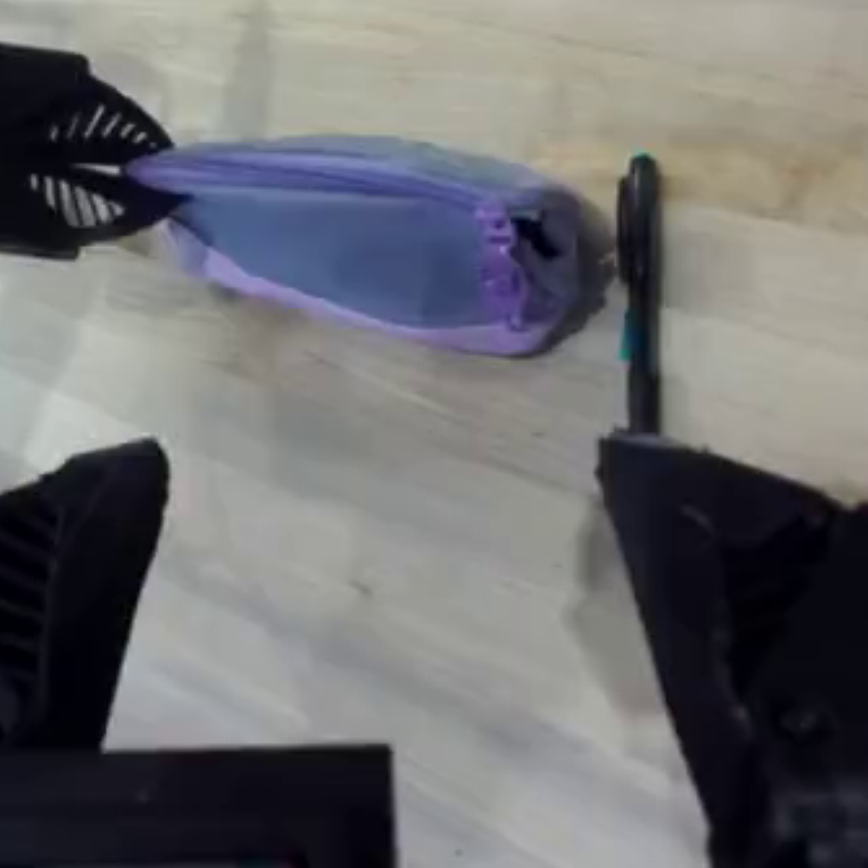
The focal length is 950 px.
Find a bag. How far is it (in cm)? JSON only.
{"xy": [408, 237], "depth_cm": 37.6}
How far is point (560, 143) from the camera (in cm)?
43.7
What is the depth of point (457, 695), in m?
0.422
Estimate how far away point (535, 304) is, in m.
0.384
